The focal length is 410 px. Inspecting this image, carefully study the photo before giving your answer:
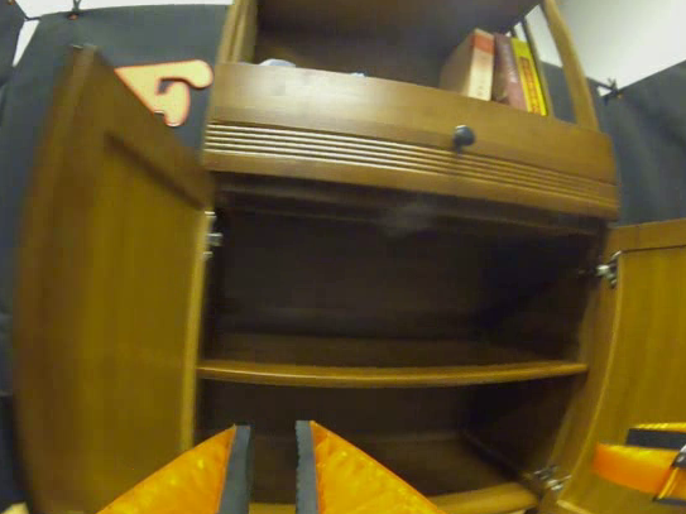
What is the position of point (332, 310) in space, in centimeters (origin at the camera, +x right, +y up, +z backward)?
(-1.8, -12.0, -79.7)

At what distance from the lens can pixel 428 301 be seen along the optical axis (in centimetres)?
83.7

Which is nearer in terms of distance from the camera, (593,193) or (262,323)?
(593,193)

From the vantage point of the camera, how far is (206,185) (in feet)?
1.307

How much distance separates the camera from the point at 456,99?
46.2 centimetres

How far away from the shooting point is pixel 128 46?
0.895 m

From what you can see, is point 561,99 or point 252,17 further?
point 561,99

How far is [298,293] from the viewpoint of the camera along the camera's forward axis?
0.784 m

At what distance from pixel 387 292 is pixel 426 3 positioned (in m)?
0.713

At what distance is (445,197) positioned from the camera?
1.476 ft

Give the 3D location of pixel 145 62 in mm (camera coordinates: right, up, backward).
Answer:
(-522, 616, -898)

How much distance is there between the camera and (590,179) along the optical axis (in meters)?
0.494

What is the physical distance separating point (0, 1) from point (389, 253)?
1.307 meters

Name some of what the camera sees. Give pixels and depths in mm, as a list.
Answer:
- brown wooden shoe cabinet (408,149): 440 mm
- dark knob (465,139): 438 mm

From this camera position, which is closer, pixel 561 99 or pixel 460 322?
pixel 460 322

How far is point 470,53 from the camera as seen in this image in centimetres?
65.8

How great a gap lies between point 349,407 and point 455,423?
27.3 cm

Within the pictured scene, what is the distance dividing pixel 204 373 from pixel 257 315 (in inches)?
15.14
